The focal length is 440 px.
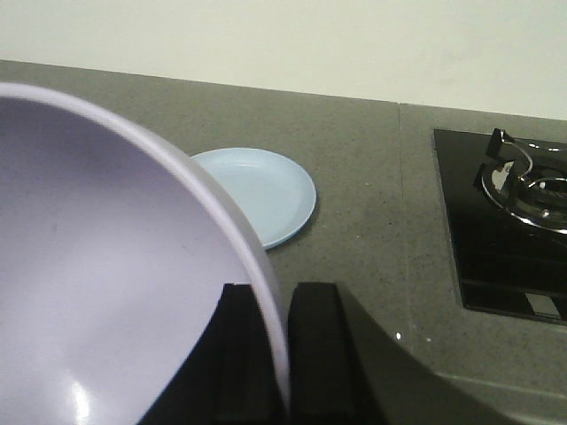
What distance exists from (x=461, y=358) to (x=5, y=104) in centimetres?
45.7

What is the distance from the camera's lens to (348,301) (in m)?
0.11

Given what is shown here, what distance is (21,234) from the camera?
15.5 centimetres

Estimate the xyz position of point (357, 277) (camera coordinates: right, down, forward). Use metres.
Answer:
(0.087, 0.095, 0.530)

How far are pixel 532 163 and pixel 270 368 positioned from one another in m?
0.66

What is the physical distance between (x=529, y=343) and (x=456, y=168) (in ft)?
1.06

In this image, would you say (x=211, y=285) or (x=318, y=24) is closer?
(x=211, y=285)

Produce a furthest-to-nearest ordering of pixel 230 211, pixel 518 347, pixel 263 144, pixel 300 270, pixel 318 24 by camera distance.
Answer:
1. pixel 318 24
2. pixel 263 144
3. pixel 300 270
4. pixel 518 347
5. pixel 230 211

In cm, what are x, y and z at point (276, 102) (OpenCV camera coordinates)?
(-1.7, -19.7, 89.4)

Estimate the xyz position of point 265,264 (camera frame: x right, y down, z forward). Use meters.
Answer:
(-0.005, 0.015, 0.101)

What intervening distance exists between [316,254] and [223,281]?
0.42 m

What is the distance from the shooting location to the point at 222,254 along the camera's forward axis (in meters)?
0.14

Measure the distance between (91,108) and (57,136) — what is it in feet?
0.12

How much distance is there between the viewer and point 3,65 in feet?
3.25

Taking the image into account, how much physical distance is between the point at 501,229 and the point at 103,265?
0.57m

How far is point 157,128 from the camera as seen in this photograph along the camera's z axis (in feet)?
2.60

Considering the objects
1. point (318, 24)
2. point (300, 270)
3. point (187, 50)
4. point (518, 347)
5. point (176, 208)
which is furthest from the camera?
point (187, 50)

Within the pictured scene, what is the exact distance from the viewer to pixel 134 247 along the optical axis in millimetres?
158

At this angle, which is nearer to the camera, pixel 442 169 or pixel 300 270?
pixel 300 270

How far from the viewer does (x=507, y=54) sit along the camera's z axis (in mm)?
820

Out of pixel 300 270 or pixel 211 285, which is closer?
pixel 211 285

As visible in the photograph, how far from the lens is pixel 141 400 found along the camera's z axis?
155mm

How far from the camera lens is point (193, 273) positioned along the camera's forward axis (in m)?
0.15
